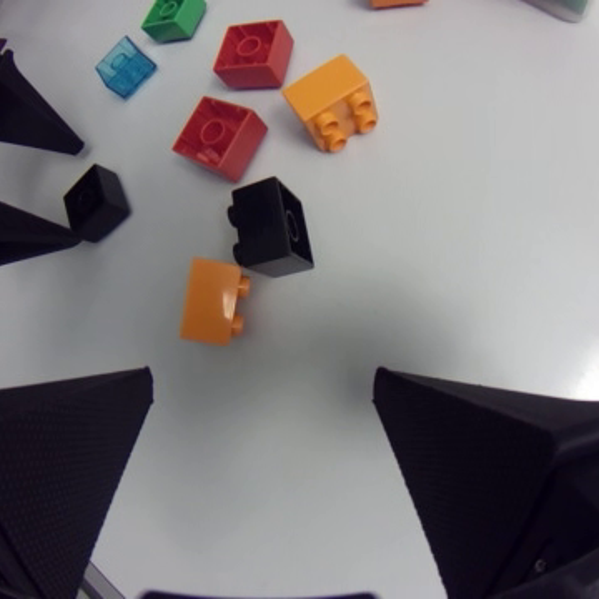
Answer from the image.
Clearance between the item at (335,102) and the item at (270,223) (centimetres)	2.3 centimeters
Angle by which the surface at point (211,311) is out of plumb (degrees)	59°
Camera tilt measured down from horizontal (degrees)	72°
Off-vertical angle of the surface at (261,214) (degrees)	90°
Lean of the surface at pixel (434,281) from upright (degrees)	90°
